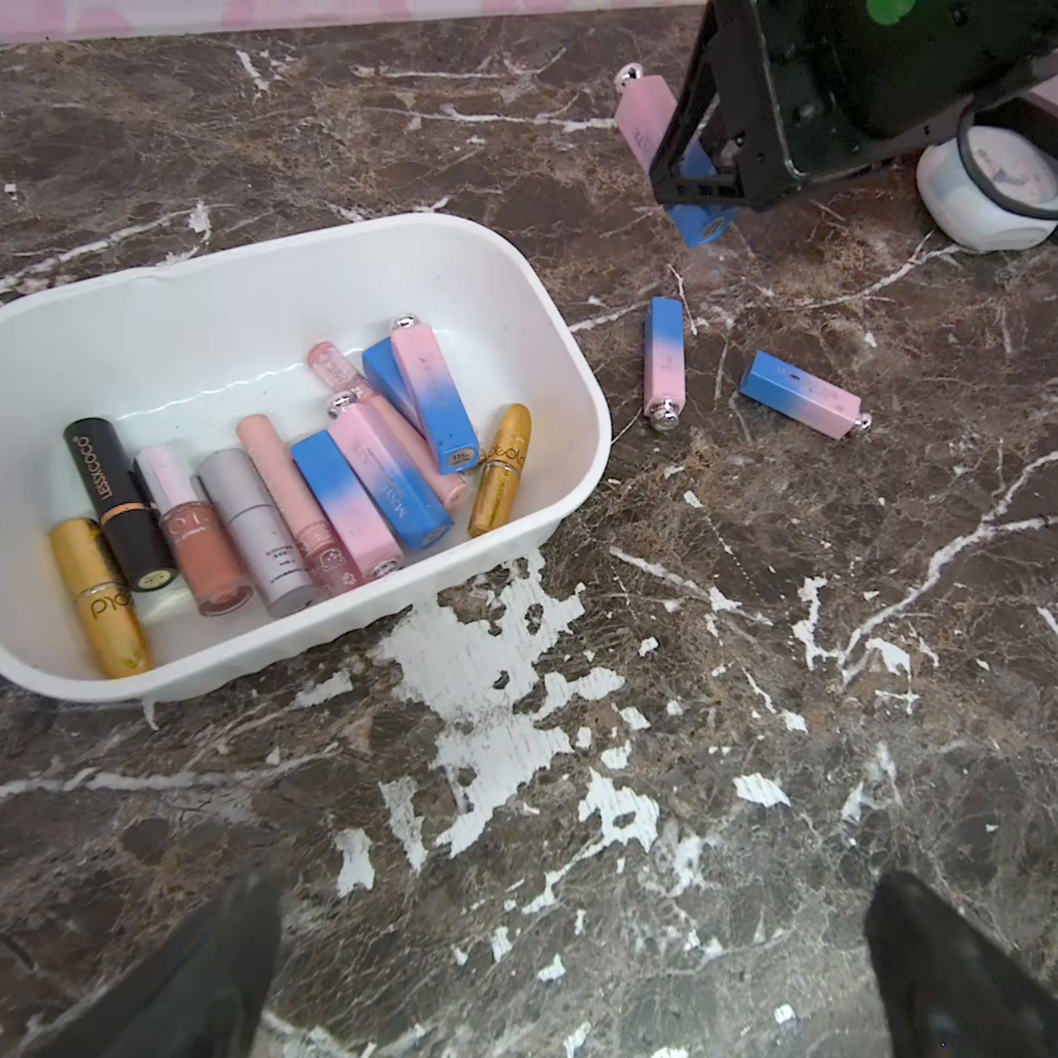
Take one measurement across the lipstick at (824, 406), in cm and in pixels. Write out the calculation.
Physical span ≈ 8.0 cm
Endpoints: (748, 370), (868, 427)
Span in the image = √((868 - 748)² + (427 - 370)²) = 133 px
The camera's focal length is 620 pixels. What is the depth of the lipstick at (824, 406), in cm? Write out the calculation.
Distance from the camera = focal length · physical span / span in the image = 620 · 8.0 / 133 = 37.3 cm
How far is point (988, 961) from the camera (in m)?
0.077
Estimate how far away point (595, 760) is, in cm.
28.6
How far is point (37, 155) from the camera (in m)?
0.353
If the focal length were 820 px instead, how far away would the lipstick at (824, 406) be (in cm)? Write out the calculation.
Distance from the camera = focal length · physical span / span in the image = 820 · 8.0 / 133 = 49.3 cm
